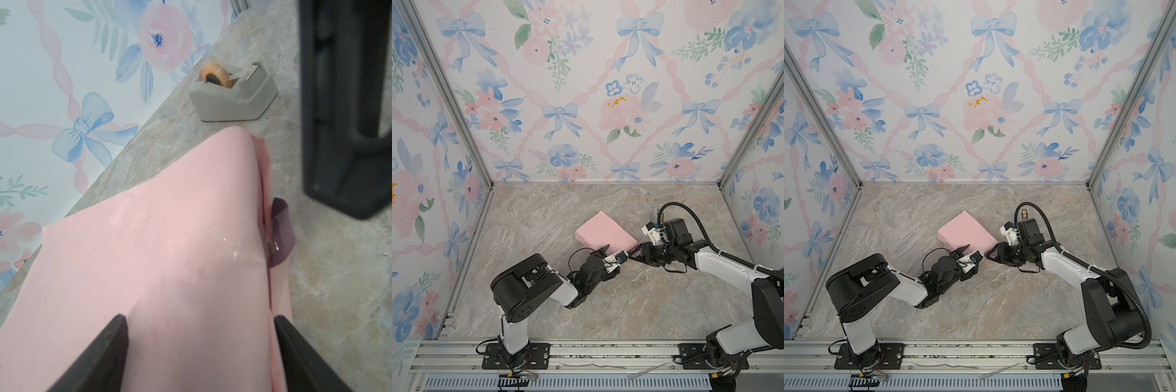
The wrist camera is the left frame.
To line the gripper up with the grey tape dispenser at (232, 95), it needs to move 4.2 centimeters right.
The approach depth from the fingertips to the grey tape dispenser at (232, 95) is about 23.7 centimeters.
